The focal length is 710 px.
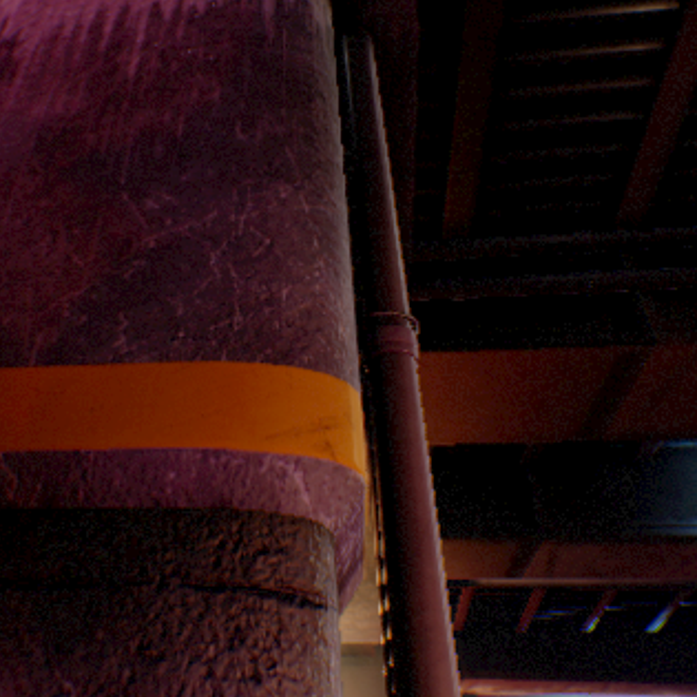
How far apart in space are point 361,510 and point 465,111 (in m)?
4.99

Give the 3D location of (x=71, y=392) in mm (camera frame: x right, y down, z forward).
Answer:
(-934, 144, 2285)

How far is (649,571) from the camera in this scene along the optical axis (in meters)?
13.5

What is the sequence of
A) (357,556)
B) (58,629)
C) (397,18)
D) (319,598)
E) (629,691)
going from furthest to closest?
(629,691)
(397,18)
(357,556)
(319,598)
(58,629)

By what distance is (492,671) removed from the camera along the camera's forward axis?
2147 cm

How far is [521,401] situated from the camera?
835 centimetres

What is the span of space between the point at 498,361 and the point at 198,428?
576 cm

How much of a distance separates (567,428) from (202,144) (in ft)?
22.8

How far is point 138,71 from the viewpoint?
3279 millimetres

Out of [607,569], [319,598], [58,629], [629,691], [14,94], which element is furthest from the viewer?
[629,691]

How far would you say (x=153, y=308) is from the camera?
8.13 ft

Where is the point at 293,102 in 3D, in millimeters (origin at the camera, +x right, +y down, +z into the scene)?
(-269, -1153, 3204)

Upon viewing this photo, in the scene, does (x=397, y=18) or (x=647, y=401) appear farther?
(x=647, y=401)

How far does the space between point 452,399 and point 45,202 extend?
607cm

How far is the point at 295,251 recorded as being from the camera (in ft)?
8.87

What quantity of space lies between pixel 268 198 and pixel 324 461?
1134mm

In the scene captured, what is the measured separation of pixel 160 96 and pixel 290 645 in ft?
7.93

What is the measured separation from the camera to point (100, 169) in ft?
9.49

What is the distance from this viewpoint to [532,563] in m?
13.1

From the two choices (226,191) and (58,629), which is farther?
(226,191)

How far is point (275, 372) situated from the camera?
2.38 metres

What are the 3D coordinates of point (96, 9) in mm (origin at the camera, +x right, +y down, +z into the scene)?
(-1402, -1886, 3613)

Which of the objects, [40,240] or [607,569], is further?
[607,569]
